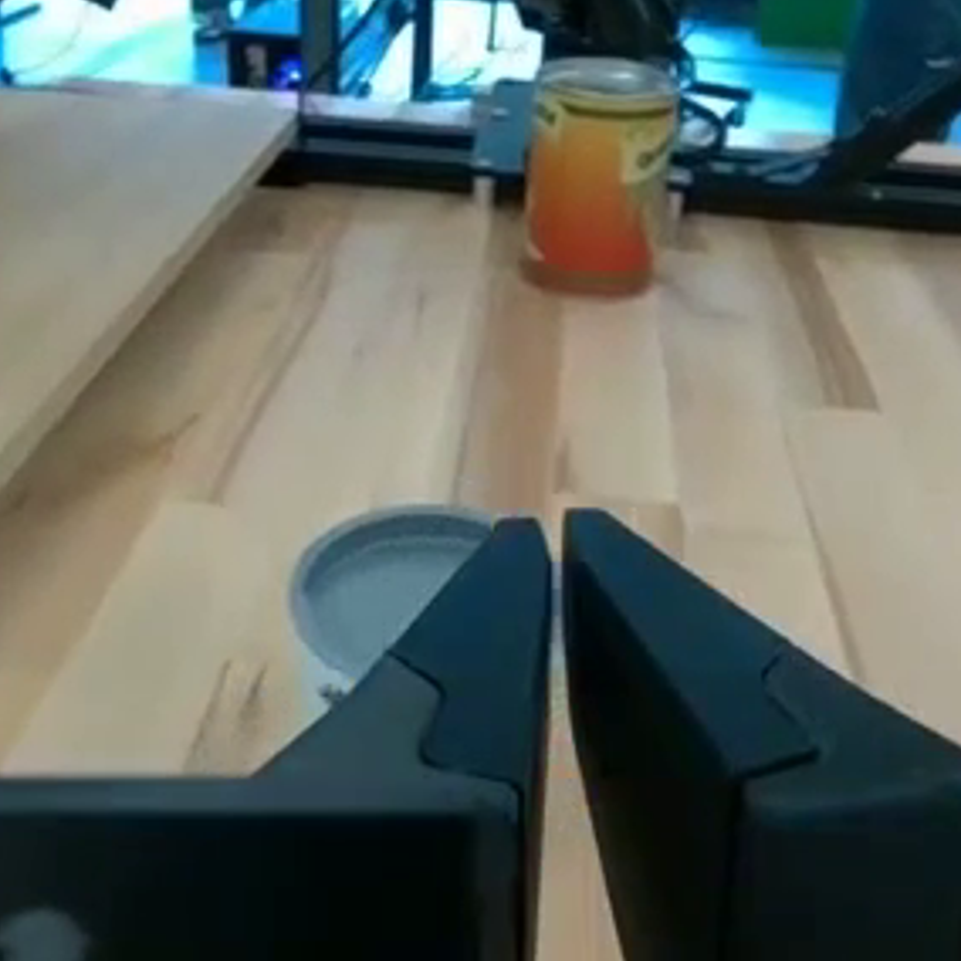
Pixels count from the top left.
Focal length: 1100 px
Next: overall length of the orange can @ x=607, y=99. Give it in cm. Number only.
10.6
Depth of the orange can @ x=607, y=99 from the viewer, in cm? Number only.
48.4
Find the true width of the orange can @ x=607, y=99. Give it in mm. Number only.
62
